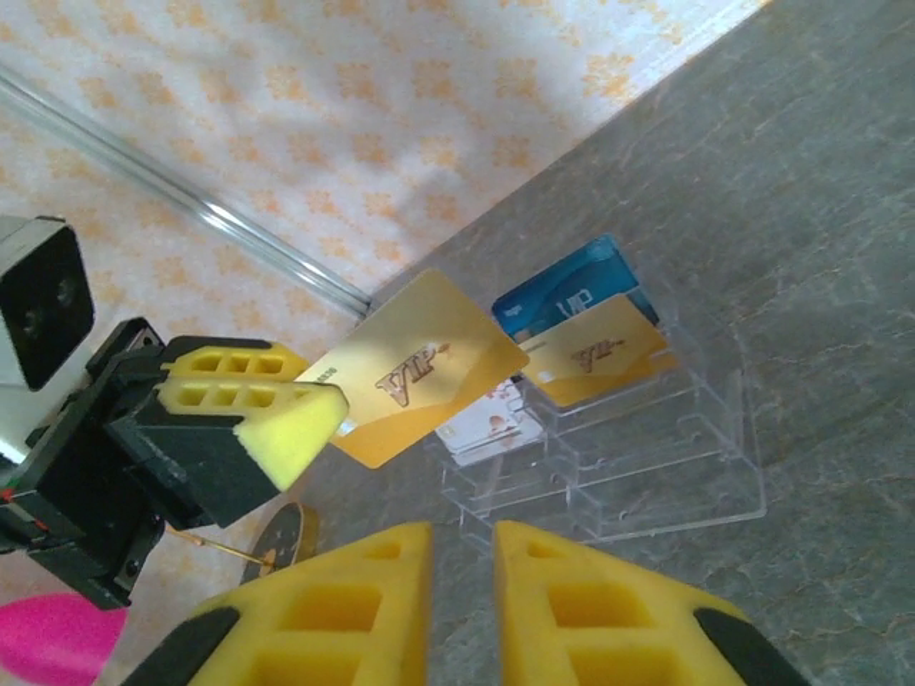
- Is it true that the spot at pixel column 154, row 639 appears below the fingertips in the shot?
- yes
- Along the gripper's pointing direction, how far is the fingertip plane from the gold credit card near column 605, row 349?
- ~20.2 cm
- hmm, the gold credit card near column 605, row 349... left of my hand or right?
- right
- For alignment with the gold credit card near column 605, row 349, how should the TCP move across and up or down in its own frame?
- right by 7.7 cm, then down by 6.6 cm
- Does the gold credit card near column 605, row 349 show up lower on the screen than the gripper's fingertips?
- no
